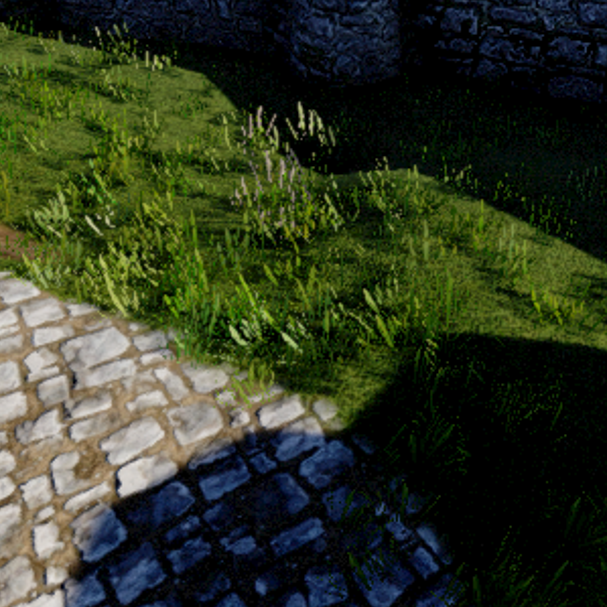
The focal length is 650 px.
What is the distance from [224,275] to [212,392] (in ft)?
6.04

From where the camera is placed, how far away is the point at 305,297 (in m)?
6.67

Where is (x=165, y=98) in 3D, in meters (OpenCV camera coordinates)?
(-2.52, -3.93, 12.69)

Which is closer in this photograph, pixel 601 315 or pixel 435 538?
pixel 435 538

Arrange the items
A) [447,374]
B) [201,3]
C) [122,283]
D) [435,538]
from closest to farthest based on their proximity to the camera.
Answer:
1. [435,538]
2. [447,374]
3. [122,283]
4. [201,3]

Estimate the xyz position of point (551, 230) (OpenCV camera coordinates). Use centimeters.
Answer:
(320, -95, 791)

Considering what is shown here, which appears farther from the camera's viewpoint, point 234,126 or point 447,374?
point 234,126

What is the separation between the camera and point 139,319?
6.59 m

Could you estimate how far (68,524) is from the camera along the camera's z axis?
505 cm

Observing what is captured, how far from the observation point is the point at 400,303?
21.1ft

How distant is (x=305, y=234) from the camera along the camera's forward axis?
766 centimetres

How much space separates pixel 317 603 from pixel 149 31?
14.4 metres

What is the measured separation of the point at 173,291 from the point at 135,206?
8.55 ft

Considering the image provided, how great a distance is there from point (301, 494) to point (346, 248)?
10.7 feet

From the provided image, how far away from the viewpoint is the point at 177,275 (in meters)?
6.78

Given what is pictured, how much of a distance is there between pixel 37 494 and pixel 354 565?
236cm

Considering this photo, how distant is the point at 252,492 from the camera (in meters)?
5.14

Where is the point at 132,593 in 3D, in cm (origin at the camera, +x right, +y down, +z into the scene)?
(-104, 184, 470)

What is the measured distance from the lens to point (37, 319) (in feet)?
21.2

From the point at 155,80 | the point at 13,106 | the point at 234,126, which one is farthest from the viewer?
the point at 155,80

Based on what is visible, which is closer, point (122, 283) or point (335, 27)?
point (122, 283)

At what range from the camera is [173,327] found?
21.4 feet

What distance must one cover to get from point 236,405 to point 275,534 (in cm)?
123
